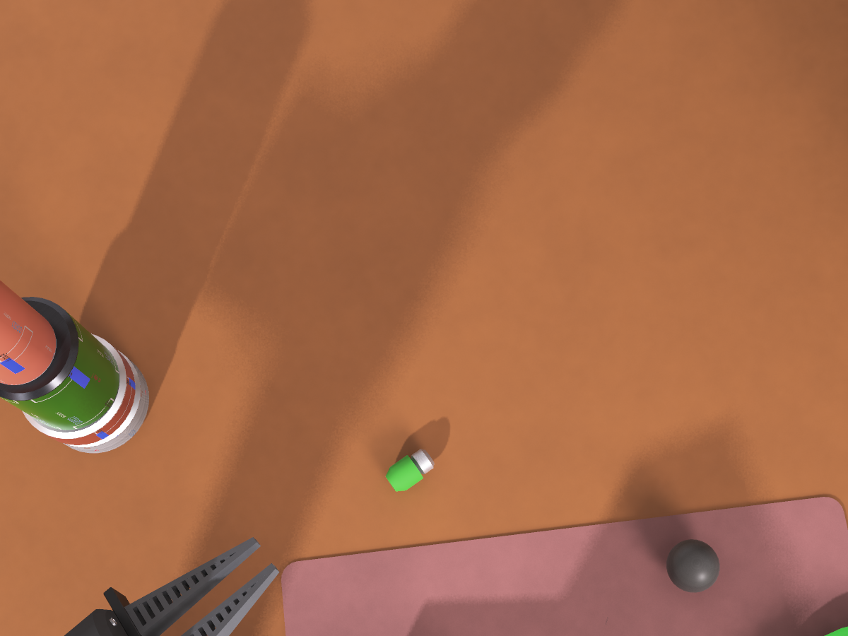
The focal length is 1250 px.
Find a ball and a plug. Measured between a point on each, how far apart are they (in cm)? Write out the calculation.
Ball: pixel (692, 565), depth ~ 93.0 cm
Plug: pixel (409, 470), depth ~ 97.9 cm
Offset in the image plane ~ 22.2 cm
Depth offset = 97.9 - 93.0 = 4.9 cm
Distance = sqrt(offset in the image plane**2 + depth offset**2) = sqrt(22.2**2 + 4.9**2) = 22.7 cm
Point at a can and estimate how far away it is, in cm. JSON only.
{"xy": [68, 376], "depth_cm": 85.5}
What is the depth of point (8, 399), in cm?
85.1
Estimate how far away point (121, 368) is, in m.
0.965
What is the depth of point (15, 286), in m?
1.061
